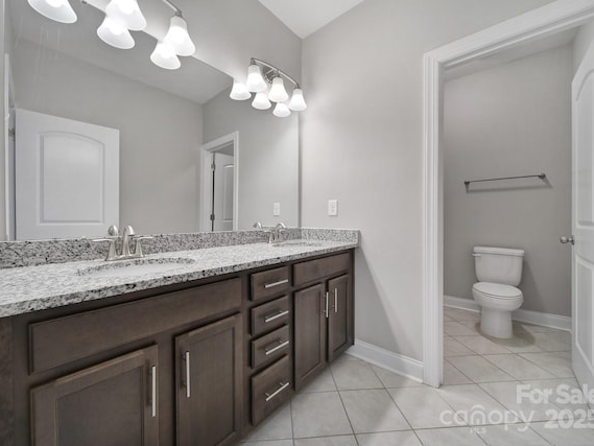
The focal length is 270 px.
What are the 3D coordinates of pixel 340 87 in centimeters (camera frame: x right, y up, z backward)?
(32, 101, -199)

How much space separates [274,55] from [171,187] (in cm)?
131

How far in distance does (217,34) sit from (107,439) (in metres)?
1.96

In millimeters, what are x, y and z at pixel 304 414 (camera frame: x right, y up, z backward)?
(33, -959, -1333)

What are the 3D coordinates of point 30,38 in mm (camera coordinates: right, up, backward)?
(-1024, 708, -990)

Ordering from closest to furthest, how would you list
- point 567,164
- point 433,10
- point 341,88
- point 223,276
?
point 223,276
point 433,10
point 341,88
point 567,164

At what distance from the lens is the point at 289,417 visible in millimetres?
1311

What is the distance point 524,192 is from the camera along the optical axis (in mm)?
2610

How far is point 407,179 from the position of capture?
168cm

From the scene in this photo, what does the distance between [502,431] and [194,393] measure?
1393 millimetres

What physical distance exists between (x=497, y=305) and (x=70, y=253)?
2.78 metres

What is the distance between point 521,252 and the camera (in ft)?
8.26

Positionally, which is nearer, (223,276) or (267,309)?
(223,276)

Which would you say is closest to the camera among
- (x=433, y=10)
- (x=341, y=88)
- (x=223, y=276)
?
(x=223, y=276)

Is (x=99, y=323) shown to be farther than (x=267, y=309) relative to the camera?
No

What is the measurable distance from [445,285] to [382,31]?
260 centimetres

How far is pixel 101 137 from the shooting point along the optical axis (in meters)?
1.17

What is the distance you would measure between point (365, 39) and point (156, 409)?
2.32 m

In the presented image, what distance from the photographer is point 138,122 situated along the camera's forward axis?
128 centimetres

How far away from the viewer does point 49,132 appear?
1.03 metres

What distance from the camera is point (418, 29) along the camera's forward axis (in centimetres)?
165

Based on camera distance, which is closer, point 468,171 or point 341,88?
point 341,88

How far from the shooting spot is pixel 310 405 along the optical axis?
139 cm
